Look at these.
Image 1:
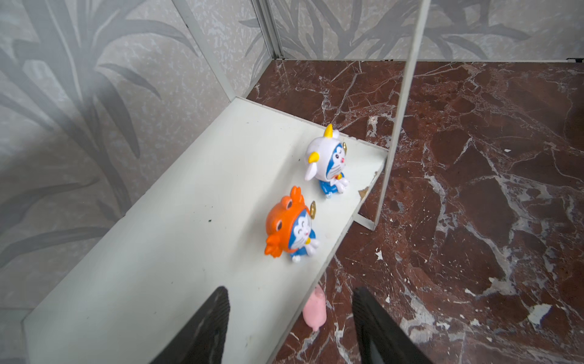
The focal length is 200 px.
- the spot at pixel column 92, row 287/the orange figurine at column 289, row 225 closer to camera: The orange figurine at column 289, row 225
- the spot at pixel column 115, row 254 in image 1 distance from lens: 19.1 cm
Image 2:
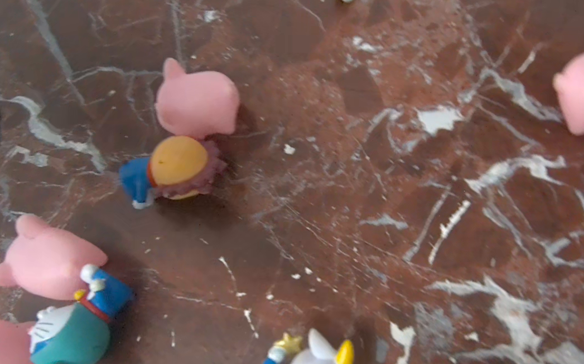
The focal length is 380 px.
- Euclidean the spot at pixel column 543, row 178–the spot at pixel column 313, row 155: 11.1 cm
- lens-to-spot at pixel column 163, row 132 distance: 24.7 cm
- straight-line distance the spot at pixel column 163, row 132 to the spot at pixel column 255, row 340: 13.5 cm
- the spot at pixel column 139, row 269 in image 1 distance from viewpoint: 17.6 cm
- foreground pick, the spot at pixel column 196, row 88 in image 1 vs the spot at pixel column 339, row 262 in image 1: The spot at pixel column 339, row 262 in image 1
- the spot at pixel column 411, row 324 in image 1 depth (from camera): 23.8 cm
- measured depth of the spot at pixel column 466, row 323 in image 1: 22.6 cm
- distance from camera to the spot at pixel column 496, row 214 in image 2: 14.9 cm
